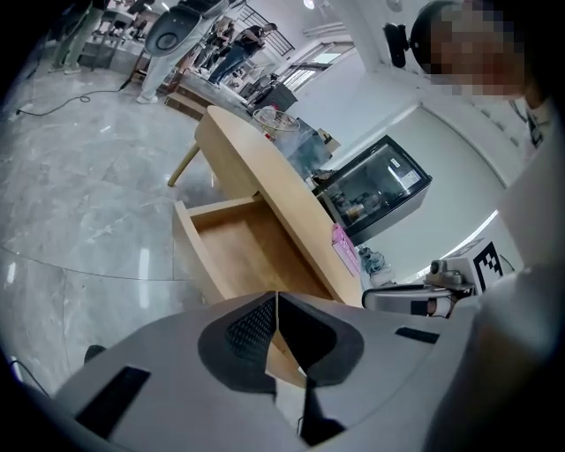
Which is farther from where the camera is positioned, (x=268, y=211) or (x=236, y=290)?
(x=268, y=211)

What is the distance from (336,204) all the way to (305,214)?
487mm

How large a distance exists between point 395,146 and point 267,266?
3.091 feet

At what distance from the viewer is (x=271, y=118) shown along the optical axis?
1732 mm

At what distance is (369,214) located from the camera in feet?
2.189

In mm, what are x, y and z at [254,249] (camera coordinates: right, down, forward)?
(-65, 67, 332)

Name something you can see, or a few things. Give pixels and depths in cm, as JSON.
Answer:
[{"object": "open drawer", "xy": [243, 252], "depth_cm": 30.6}]

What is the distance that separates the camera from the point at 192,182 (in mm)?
712

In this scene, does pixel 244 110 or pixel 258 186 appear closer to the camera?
pixel 258 186

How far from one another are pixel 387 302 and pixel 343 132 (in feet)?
7.240

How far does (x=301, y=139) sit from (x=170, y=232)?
5.035 ft

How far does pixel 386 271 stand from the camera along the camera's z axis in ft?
3.612

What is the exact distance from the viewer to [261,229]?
38.0 cm

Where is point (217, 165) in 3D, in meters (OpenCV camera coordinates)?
(-0.205, -0.189, 0.392)

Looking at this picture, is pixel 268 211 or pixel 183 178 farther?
pixel 183 178

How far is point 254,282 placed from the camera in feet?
0.934

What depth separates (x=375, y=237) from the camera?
136.9cm

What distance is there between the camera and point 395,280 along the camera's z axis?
1129 millimetres
